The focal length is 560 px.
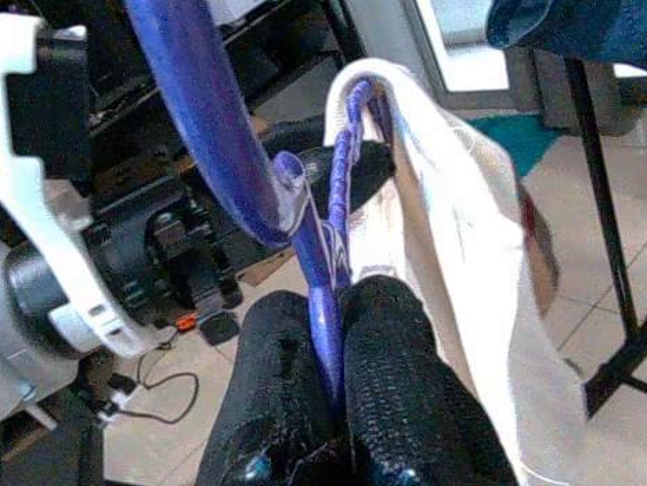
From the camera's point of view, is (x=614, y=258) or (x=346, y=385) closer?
(x=346, y=385)

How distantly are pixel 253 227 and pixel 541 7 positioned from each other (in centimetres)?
69.1

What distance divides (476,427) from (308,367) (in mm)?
22

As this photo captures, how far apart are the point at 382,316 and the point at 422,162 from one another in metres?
0.115

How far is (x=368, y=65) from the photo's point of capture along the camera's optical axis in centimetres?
18.4

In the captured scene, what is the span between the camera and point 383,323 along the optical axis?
7.7 cm

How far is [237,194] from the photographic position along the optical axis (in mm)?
62

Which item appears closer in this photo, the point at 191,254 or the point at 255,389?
the point at 255,389

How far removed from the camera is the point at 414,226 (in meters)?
0.187

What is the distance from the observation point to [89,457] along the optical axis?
1.023 metres

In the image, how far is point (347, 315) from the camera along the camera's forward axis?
0.082 m

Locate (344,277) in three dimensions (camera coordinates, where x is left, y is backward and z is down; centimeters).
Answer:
(-0.4, -9.5, 0.6)

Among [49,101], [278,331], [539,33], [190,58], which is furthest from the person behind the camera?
[539,33]

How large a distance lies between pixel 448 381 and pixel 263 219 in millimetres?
31

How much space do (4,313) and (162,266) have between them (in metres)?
0.056

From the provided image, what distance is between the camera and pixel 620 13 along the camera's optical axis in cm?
58.1

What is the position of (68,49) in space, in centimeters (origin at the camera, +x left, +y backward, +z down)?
(6.7, -14.6, -5.1)

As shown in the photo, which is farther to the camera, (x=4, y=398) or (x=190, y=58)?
(x=4, y=398)

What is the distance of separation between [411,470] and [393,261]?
12.9 cm

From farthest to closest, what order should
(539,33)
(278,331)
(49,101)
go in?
(539,33)
(49,101)
(278,331)

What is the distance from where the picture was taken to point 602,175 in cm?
93.0

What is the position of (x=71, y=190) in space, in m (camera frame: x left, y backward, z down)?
(0.079, -0.173, -0.017)

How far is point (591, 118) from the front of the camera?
0.841m
